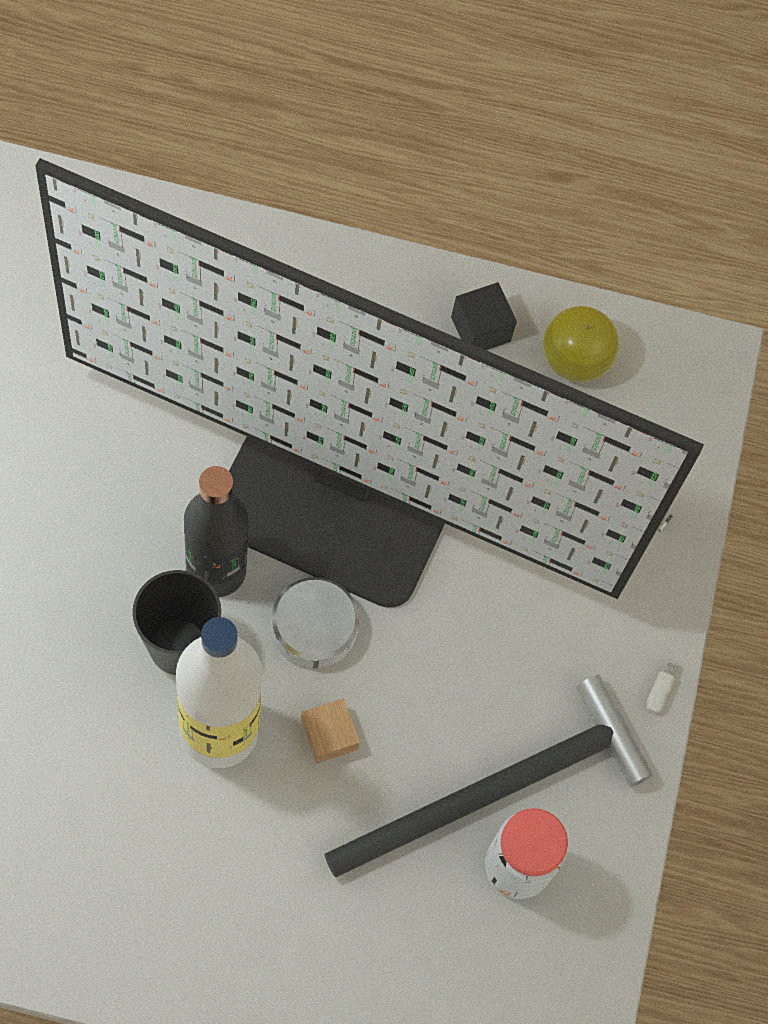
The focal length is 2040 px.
**Question:** distance camera the cup seen at column 173, row 614
**Answer:** Approximately 1.98 meters.

**Question:** distance camera the bottle seen at column 219, row 696
**Answer:** Approximately 1.76 meters.

**Question:** distance camera the hammer seen at column 507, row 781
**Answer:** Approximately 1.94 meters.

**Question:** distance camera point column 342, row 653
**Answer:** Approximately 1.97 meters.

